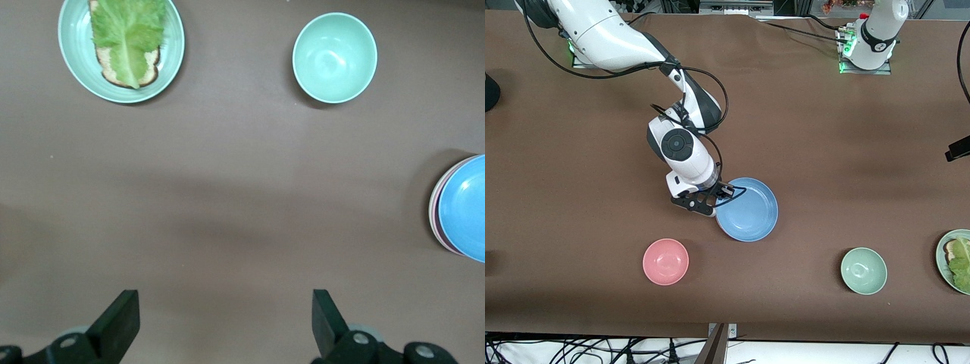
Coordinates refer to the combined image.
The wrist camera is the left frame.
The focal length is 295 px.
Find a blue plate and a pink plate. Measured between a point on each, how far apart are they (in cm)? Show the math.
Blue plate: pixel (465, 209), depth ≈ 54.9 cm
Pink plate: pixel (435, 222), depth ≈ 53.9 cm
Offset in the image plane ≈ 6.8 cm
Depth offset = 54.9 - 53.9 = 1.0 cm
Total distance = √(offset in the image plane² + depth offset²) = √(6.8² + 1.0²) = 6.9 cm
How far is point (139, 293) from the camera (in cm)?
57.7
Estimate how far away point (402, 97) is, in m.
0.524
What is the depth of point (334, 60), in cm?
49.6
